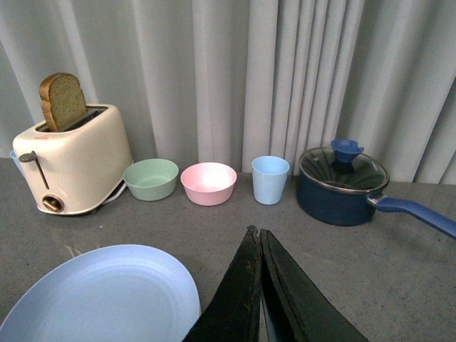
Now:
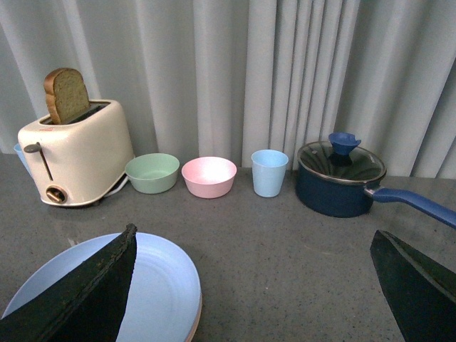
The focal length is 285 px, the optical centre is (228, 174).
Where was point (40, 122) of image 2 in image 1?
[36, 129]
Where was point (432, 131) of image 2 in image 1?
[435, 136]
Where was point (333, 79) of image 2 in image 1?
[335, 84]
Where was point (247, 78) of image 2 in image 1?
[247, 83]
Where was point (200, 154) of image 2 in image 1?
[200, 159]
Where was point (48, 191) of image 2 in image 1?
[44, 200]
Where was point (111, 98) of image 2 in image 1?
[108, 102]
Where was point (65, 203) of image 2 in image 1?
[62, 211]
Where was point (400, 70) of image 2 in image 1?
[404, 74]
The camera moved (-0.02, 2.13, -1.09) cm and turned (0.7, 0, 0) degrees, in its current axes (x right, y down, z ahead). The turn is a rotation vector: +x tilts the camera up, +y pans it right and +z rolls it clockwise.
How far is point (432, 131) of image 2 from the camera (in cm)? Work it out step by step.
Same point in image 1: (435, 136)
Lens distortion: small
With the camera's turn undone = (435, 136) rotated by (-0.7, 0, 0) degrees = (435, 140)
Parallax in y = 140 − 131 = 9 px, too small to triangulate
Depth ≈ 62.8 cm
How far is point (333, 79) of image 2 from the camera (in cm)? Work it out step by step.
Same point in image 1: (335, 84)
Lens distortion: small
With the camera's turn undone = (335, 84) rotated by (-0.7, 0, 0) degrees = (335, 88)
Parallax in y = 88 − 79 = 9 px, too small to triangulate
Depth ≈ 57.7 cm
